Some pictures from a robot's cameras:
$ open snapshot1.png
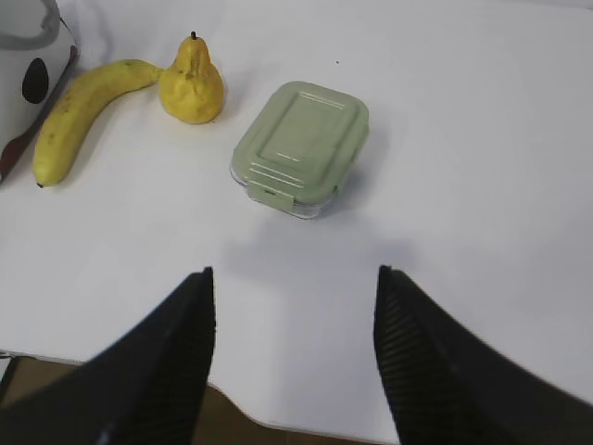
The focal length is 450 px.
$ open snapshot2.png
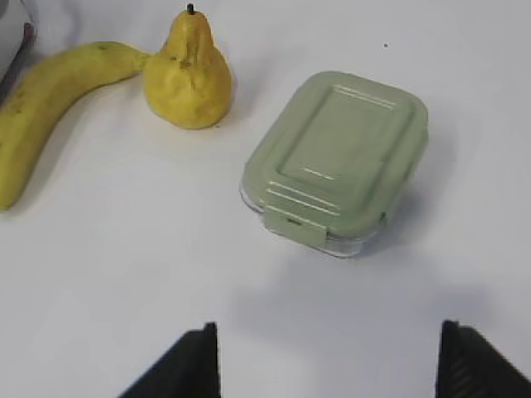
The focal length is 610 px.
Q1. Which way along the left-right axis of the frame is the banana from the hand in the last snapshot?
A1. left

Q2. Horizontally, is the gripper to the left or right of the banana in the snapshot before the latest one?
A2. right

